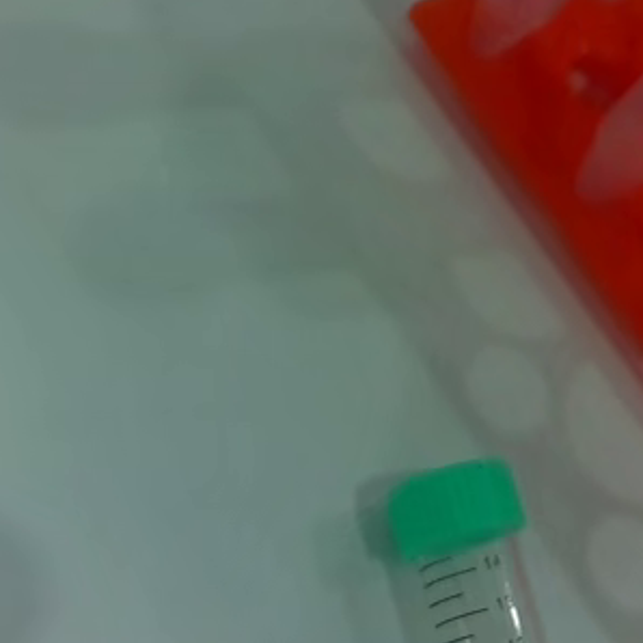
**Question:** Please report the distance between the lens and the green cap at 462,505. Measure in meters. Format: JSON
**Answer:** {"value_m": 0.197}

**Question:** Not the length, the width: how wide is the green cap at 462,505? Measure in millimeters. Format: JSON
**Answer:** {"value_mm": 12}

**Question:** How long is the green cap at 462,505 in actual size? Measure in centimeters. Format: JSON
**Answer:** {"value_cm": 2.0}

